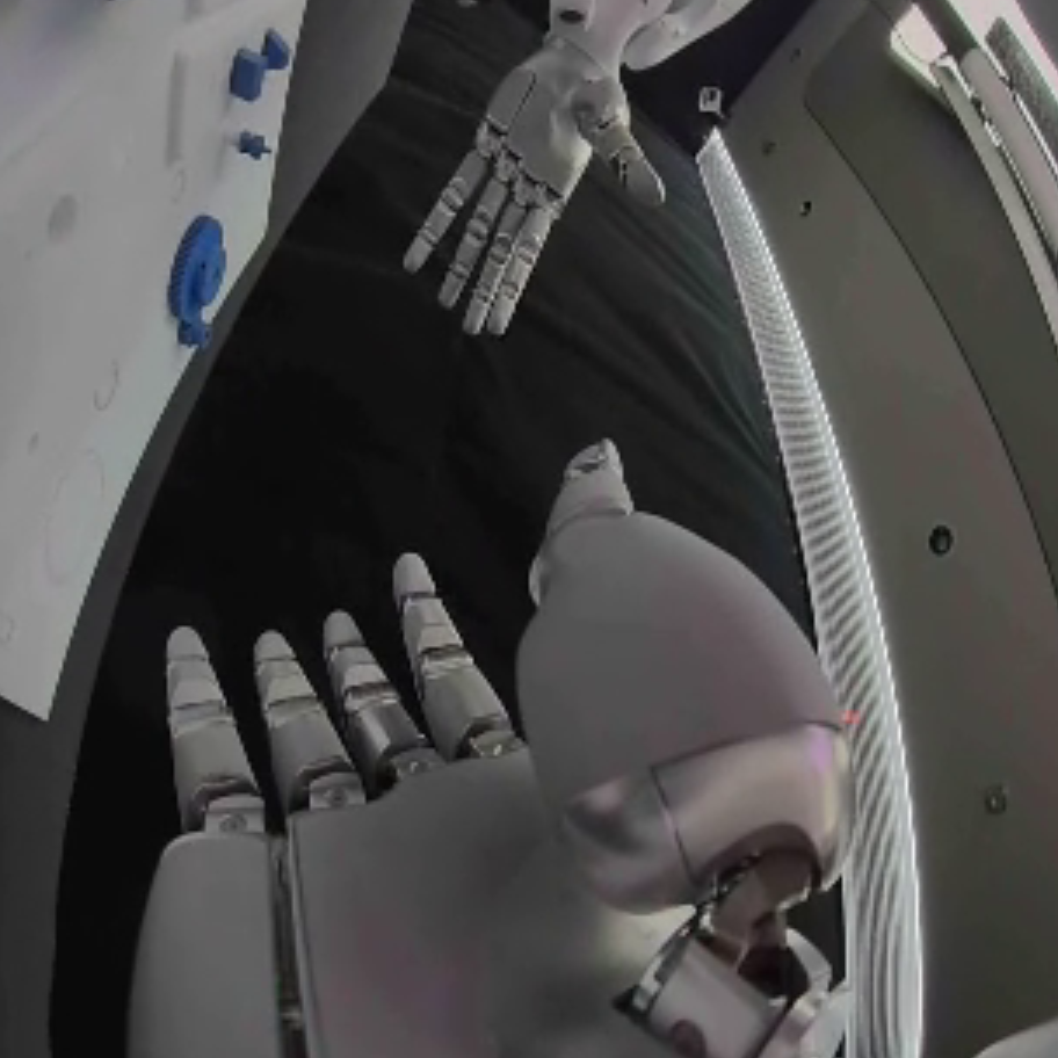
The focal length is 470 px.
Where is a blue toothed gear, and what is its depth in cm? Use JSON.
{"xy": [200, 262], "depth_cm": 25.6}
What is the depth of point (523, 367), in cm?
106.4
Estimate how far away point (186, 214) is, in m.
0.231
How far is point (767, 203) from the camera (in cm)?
226.6
